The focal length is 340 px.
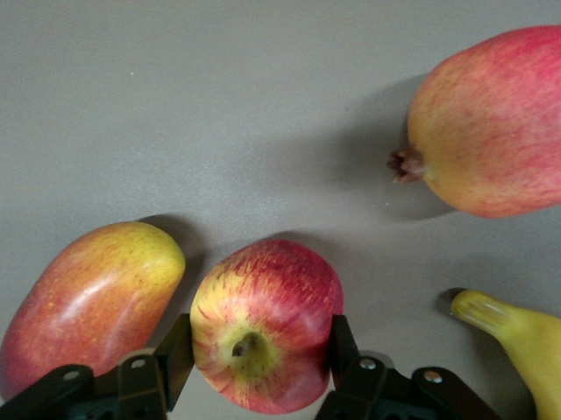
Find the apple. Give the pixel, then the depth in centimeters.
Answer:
(263,337), 13.2 centimeters

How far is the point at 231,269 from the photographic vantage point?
14.2 centimetres

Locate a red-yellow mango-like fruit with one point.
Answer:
[88, 302]

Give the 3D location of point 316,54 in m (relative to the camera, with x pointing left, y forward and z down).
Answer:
(-0.018, 0.181, -0.085)

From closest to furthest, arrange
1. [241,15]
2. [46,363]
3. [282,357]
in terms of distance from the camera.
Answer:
[282,357]
[46,363]
[241,15]

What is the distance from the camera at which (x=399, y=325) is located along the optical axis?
0.193m

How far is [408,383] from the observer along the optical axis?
0.111 meters

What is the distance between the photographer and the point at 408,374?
0.642 ft

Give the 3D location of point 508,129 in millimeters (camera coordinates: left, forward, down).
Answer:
(-75, 112, -28)

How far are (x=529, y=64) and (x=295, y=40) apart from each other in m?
0.112

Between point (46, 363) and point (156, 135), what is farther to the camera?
point (156, 135)

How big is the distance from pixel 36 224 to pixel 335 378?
20.0 cm

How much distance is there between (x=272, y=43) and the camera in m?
0.183

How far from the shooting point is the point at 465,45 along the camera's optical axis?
173 millimetres

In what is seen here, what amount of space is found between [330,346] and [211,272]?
0.196 feet

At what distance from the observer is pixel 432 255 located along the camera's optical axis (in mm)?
187

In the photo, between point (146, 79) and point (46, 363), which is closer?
point (46, 363)

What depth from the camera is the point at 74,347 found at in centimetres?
15.4

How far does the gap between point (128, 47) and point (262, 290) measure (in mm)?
159
